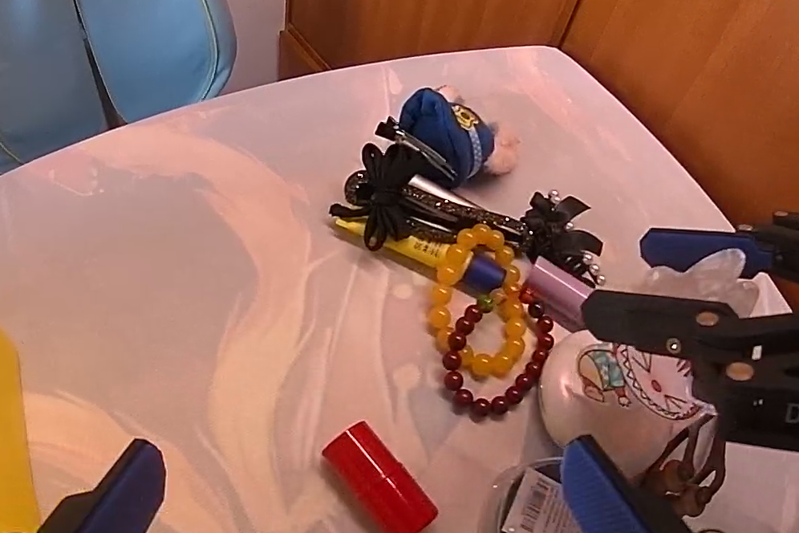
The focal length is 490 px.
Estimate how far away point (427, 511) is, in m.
0.19
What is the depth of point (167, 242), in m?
0.27
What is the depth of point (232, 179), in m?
0.30
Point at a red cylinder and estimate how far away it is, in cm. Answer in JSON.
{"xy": [364, 463], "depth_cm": 20.1}
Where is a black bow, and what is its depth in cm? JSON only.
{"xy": [391, 170], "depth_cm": 26.2}
